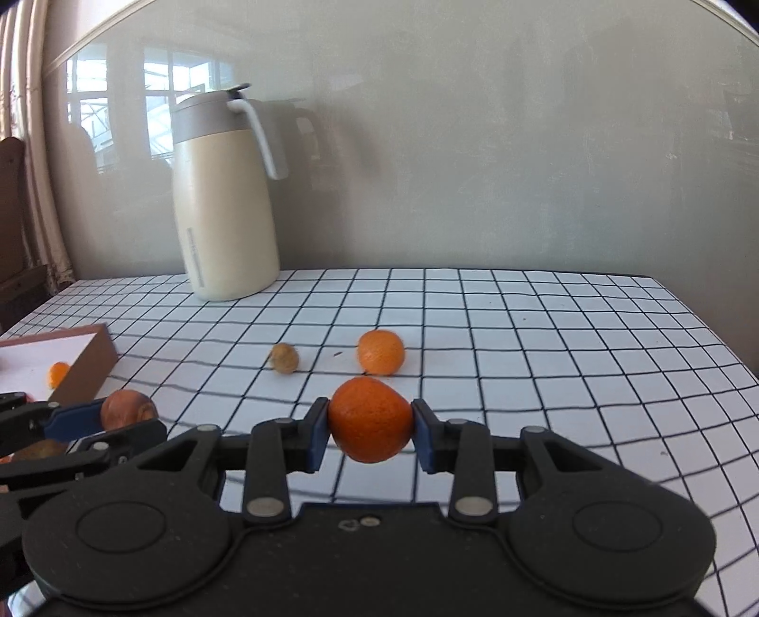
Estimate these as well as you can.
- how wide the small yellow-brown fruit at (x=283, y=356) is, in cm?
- 2.6 cm
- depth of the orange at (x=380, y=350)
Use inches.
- 10.8 in
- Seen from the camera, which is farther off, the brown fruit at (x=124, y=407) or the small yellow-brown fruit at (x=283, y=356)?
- The small yellow-brown fruit
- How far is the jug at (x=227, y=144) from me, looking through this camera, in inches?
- 14.1 in
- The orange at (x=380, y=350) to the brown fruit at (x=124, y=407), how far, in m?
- 0.186 m
